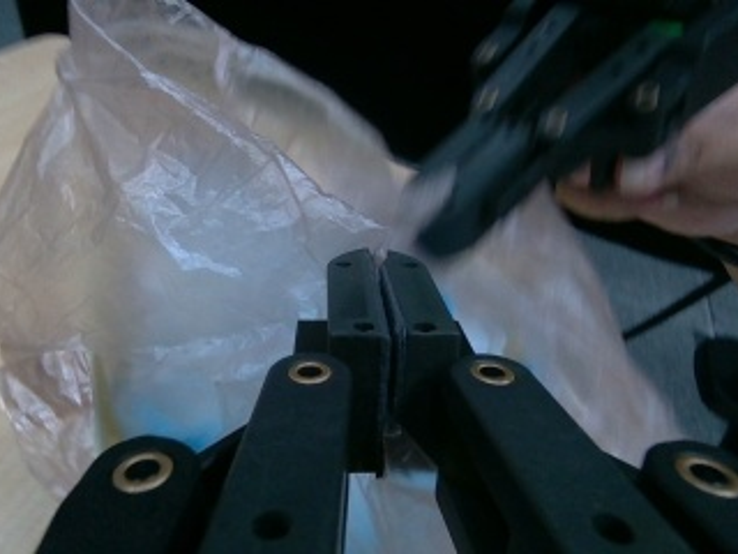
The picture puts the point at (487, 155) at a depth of 12.8 cm.
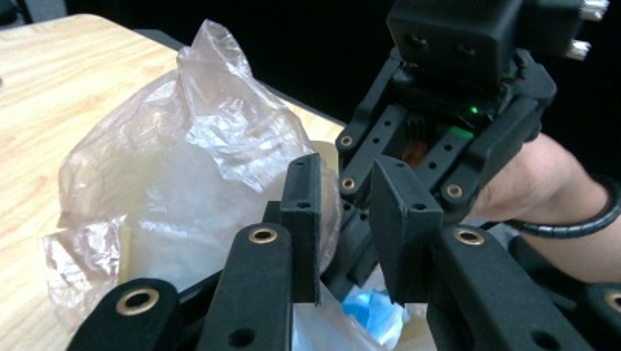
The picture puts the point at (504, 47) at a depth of 13.1 cm.
